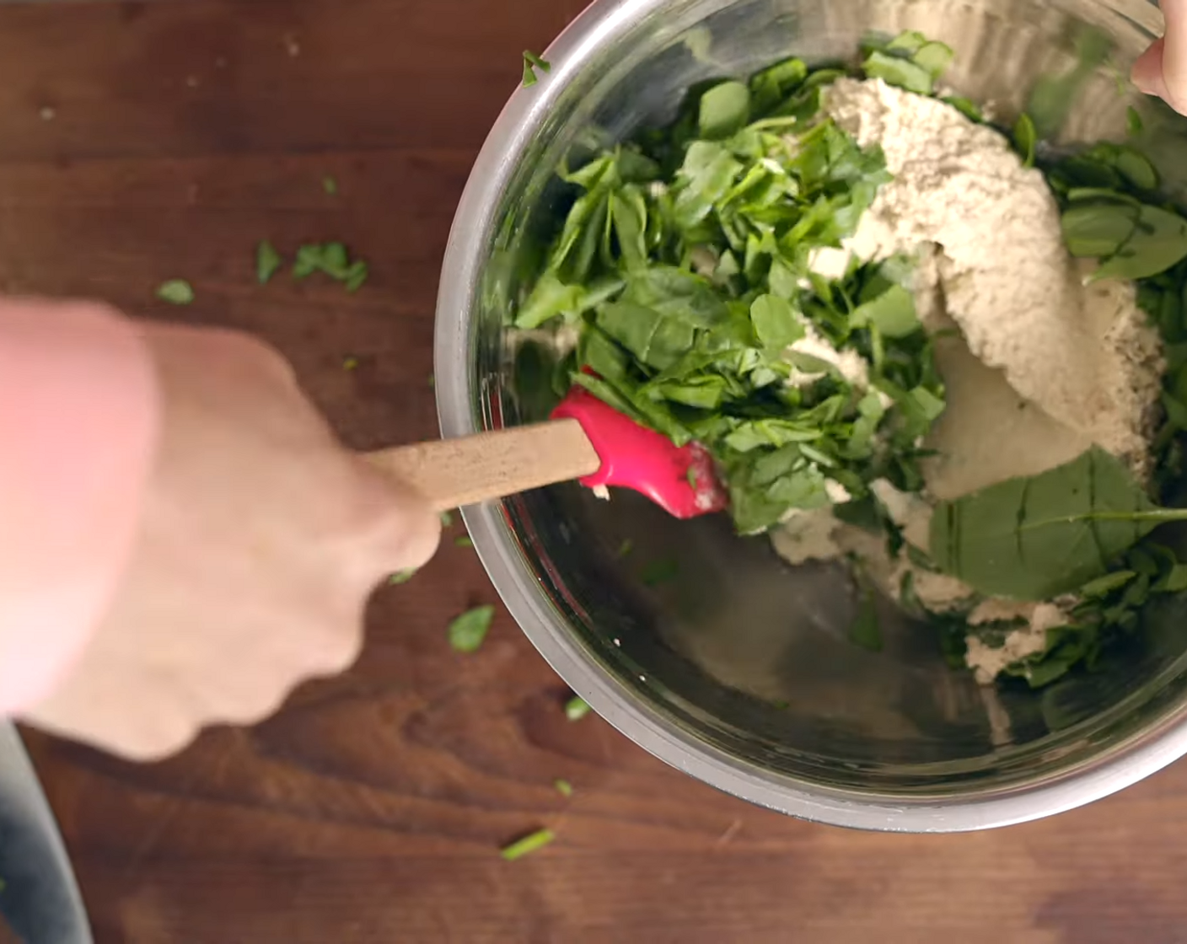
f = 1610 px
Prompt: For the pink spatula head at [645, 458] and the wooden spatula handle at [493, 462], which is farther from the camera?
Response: pink spatula head

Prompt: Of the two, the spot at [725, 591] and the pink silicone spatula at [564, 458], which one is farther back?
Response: spot at [725, 591]

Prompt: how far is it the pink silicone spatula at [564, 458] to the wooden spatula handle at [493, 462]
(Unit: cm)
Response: 3.6

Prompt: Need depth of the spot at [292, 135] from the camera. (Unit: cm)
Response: 57.3

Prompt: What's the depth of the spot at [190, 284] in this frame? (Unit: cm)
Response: 57.5

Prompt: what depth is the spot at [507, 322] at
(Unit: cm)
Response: 50.2

